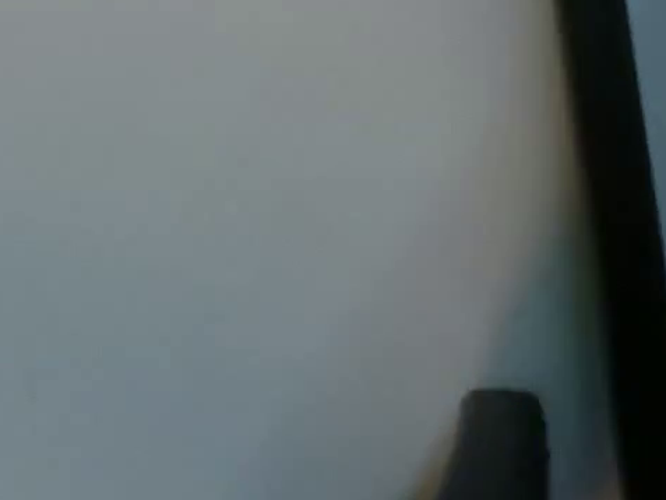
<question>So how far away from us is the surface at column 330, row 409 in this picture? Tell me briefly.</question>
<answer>I'd estimate 115 mm.</answer>
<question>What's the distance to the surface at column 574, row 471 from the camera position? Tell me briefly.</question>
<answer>The depth is 114 mm.</answer>
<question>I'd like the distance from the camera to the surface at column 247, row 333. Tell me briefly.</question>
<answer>That's 114 mm.</answer>
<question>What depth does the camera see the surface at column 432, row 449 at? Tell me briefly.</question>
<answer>Maybe 116 mm.</answer>
